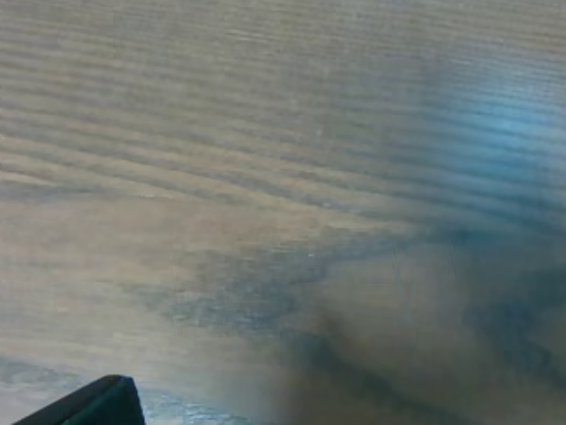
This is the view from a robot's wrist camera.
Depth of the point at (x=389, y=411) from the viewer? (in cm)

18.5 cm

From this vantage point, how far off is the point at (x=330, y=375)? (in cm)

19.3 cm

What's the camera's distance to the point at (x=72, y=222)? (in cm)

22.7 cm

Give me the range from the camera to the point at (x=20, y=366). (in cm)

20.9 cm

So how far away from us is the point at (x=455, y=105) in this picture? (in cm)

22.6 cm

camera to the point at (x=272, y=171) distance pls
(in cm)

22.5 cm

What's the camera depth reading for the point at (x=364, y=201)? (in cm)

21.5 cm

